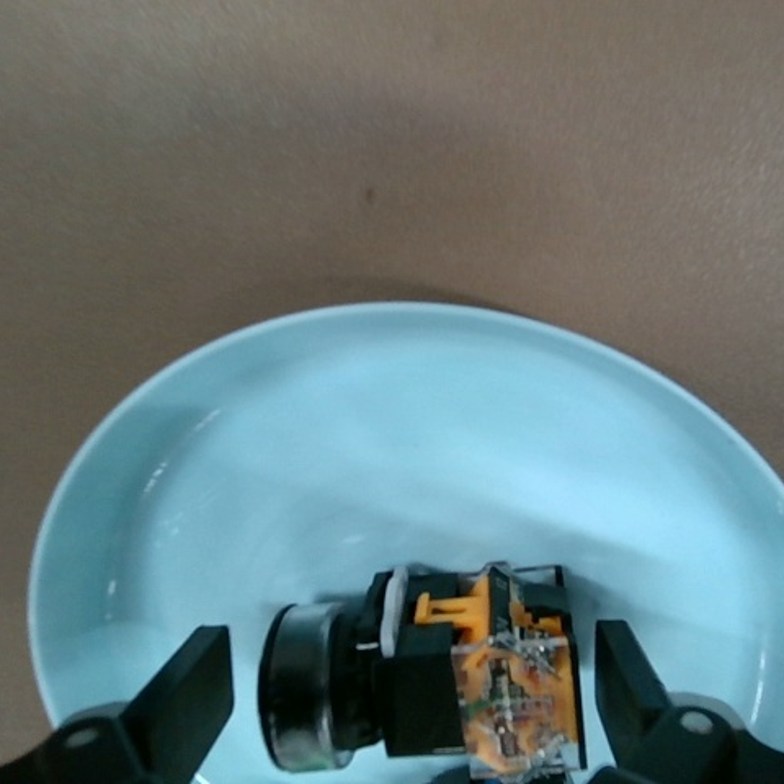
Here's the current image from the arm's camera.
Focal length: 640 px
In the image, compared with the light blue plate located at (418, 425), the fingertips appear lower.
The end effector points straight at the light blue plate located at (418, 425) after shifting 0.1 inches right and 2.3 inches up.
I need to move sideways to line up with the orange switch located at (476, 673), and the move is 0.6 inches right.
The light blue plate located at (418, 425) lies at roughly 5.6 inches from the camera.
